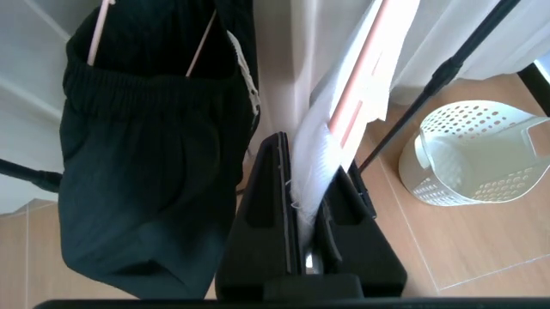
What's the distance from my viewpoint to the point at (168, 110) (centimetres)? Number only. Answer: 26.3
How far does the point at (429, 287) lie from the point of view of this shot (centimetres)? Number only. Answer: 109.9
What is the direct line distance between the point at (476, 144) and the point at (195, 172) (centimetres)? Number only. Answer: 128.6
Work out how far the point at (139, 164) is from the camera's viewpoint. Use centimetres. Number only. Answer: 25.4
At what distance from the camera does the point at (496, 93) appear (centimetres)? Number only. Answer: 135.8
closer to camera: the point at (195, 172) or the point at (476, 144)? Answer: point at (195, 172)
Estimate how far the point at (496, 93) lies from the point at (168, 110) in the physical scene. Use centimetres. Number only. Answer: 164.6
